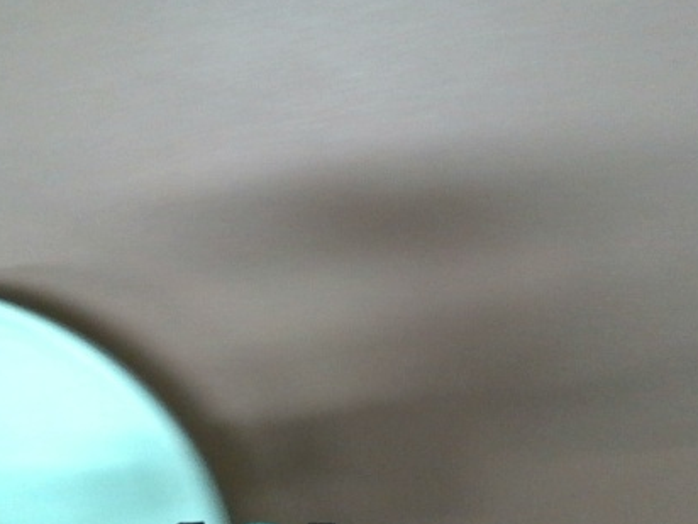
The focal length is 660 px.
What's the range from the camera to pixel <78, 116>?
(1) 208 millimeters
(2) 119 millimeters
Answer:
(1)
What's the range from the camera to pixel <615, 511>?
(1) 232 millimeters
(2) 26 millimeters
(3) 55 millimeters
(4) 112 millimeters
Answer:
(1)
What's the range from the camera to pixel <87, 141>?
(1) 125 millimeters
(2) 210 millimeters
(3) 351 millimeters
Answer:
(2)
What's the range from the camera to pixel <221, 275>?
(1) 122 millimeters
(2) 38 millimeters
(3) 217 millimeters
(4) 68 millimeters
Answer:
(3)
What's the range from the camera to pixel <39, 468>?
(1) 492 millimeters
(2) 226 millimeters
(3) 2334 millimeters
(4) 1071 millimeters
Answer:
(2)
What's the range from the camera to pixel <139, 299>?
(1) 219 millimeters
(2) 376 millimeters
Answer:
(1)
